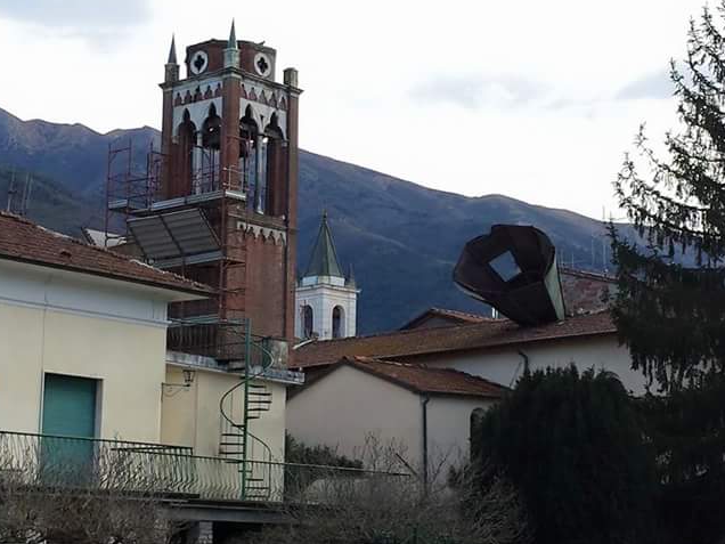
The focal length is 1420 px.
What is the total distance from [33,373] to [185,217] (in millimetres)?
17852

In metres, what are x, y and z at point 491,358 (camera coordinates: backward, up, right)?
(-42.07, -2.57, 3.83)

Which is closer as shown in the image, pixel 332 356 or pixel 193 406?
pixel 193 406

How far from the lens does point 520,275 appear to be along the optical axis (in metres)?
42.9

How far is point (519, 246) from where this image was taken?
4256 centimetres

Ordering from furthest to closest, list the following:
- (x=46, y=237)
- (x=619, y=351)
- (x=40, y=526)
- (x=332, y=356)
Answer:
(x=332, y=356) > (x=619, y=351) > (x=46, y=237) > (x=40, y=526)

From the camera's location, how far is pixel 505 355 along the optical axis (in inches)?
1644

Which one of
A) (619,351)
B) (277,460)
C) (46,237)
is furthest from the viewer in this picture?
(619,351)

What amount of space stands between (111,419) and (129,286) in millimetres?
2531

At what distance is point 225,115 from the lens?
50934 millimetres

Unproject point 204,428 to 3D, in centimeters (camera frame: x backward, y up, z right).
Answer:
(-3103, -342, -346)

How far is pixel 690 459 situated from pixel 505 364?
11.5 m

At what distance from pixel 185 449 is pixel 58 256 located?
4.42m

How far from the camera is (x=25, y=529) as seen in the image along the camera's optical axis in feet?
63.2

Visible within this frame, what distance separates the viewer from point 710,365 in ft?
104

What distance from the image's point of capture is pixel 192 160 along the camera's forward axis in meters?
52.7

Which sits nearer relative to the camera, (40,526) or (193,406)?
(40,526)

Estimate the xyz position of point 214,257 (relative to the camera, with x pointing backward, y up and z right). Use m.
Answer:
(-44.01, 0.46, -4.59)

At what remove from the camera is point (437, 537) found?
25.4 metres

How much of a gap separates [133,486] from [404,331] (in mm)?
28456

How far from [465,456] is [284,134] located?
2128cm

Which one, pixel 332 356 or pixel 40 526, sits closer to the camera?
pixel 40 526

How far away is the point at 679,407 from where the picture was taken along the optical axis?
31.2 m
